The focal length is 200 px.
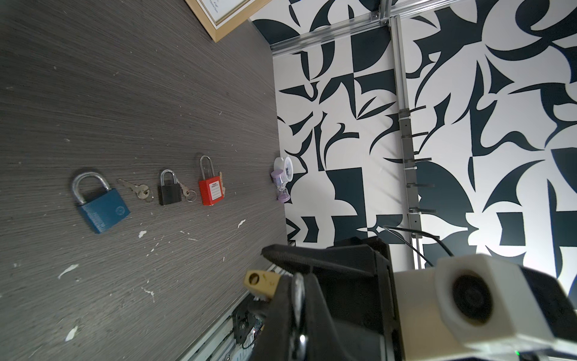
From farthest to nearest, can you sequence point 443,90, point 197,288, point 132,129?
point 443,90, point 197,288, point 132,129

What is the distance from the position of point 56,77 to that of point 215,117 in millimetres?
243

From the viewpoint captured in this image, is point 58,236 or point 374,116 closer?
point 58,236

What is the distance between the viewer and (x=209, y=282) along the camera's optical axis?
0.385 m

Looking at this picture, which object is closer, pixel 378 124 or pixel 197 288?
pixel 197 288

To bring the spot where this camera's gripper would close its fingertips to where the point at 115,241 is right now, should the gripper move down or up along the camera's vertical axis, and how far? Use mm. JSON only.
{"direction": "down", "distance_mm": 28}

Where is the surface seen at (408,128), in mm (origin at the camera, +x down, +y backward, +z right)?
(-135, -665, 371)

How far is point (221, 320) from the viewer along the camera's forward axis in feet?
1.320

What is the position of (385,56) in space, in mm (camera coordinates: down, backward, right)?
(-381, -706, 312)

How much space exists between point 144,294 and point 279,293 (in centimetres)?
30.0

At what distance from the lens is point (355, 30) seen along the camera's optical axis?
28.70 inches

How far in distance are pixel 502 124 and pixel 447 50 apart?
0.273m

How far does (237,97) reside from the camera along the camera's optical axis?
0.526 metres

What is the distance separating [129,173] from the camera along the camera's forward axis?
26.9 centimetres

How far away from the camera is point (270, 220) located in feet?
2.113

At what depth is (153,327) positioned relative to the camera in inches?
11.12

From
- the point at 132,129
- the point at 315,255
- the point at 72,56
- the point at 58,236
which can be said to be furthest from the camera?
the point at 132,129

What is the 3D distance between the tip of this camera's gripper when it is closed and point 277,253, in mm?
37

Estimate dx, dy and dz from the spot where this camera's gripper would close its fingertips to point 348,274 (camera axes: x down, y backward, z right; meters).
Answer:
(0.018, -0.051, 0.039)

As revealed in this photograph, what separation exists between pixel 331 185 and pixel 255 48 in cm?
51.0

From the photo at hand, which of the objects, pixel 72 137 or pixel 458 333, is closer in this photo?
pixel 458 333

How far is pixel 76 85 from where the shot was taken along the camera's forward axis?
22.5 centimetres

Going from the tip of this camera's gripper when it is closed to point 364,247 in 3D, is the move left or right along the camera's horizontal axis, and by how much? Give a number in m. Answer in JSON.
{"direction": "right", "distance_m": 0.050}

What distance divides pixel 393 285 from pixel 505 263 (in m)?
0.071

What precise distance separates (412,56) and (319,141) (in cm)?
40.6

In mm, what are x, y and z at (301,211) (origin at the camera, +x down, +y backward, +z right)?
(146, -813, 25)

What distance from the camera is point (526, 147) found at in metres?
0.588
